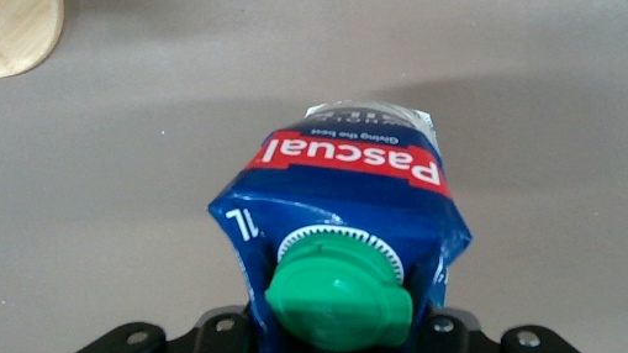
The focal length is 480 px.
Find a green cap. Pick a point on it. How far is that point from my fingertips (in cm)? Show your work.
Where the fingertips would meet: pixel (345, 304), depth ≈ 16.4 cm
Green cap: pixel (339, 293), depth ≈ 11.5 cm
Ahead = object depth - fingertip depth = 11.5 - 16.4 = -4.9 cm
Right of the fingertips ≈ 0.2 cm
Down from the fingertips ≈ -2.1 cm
Total distance = √(ahead² + right² + down²) = √((-4.9)² + 0.2² + (-2.1)²) = 5.3 cm
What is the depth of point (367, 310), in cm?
11.6
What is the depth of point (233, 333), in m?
0.113
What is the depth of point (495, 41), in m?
0.396
